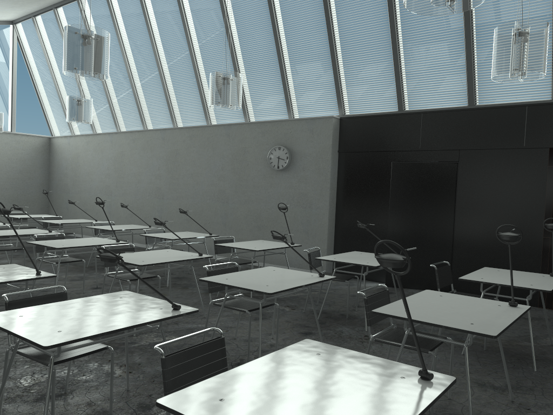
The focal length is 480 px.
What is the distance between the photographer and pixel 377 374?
73.7 inches

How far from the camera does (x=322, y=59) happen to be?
753 centimetres

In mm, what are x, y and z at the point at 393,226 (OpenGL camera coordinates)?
(1684, -267, -6865)

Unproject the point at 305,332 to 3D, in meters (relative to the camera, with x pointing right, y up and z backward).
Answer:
(0.28, -1.20, -4.61)

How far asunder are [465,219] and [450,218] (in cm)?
22

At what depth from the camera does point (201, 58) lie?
8964mm

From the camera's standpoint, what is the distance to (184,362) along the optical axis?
6.65 ft

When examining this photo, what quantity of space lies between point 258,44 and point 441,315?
254 inches

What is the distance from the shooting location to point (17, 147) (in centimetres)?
1202

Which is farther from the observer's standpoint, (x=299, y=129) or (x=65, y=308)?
(x=299, y=129)

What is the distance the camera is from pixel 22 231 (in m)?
6.66

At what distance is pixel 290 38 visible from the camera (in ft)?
25.4

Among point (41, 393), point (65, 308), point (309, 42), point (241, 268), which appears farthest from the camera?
point (241, 268)

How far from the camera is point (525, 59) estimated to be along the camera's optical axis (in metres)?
3.38

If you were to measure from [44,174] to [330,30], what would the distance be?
8.94m

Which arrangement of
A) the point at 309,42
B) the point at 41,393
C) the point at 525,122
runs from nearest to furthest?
1. the point at 41,393
2. the point at 525,122
3. the point at 309,42

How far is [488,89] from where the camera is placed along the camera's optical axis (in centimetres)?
623

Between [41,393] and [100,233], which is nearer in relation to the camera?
[41,393]

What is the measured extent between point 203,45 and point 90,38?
5.23 metres

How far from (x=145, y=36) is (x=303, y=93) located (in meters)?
3.83

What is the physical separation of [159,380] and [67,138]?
33.8 feet

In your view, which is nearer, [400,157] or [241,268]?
[400,157]

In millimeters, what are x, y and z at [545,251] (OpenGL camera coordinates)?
(3305, -541, -5892)
